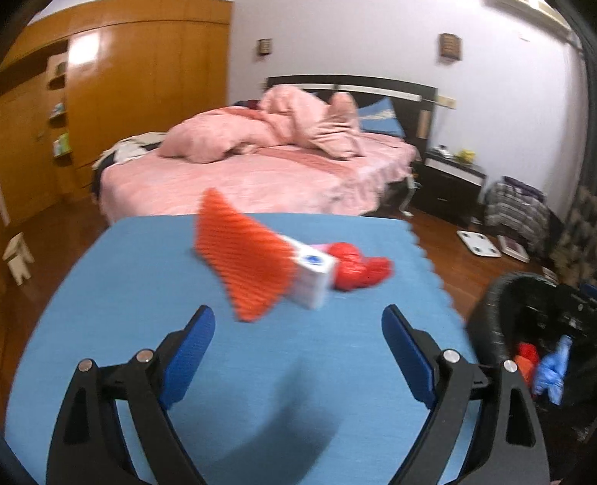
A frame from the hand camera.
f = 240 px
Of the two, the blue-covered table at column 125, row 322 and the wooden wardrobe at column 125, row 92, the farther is the wooden wardrobe.
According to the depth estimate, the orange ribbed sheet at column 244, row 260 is 24.0 cm from the camera.
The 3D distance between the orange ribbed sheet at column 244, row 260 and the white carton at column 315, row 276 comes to 7.5 cm.
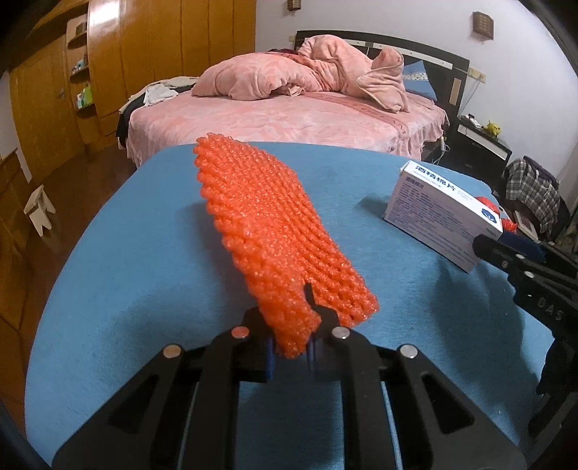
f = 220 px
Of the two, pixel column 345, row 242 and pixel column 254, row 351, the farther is pixel column 345, row 242.
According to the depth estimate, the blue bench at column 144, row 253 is 16.0 cm from the camera.
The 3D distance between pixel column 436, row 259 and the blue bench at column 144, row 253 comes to 25.5 cm.
